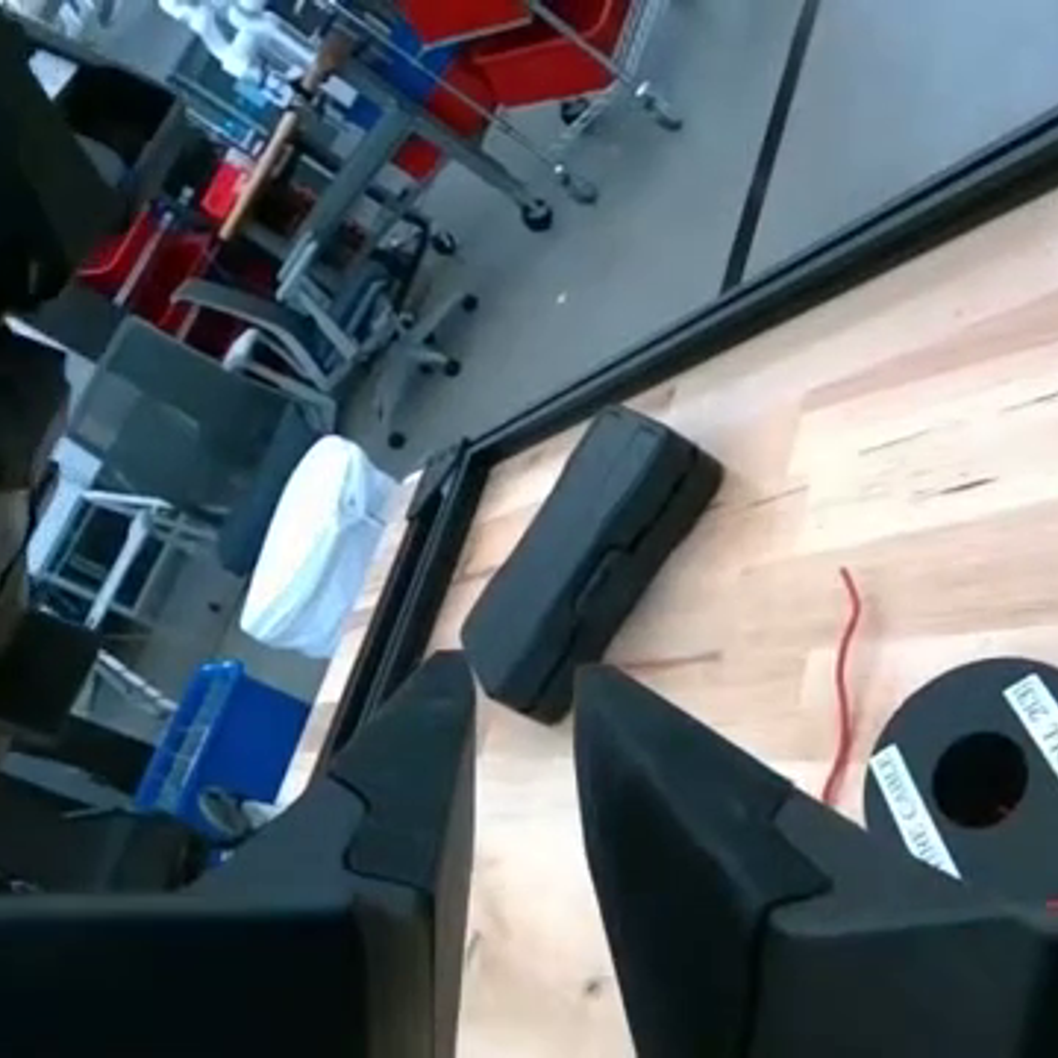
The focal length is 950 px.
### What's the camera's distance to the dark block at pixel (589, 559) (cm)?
About 45.7 cm

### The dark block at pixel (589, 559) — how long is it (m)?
About 0.156 m

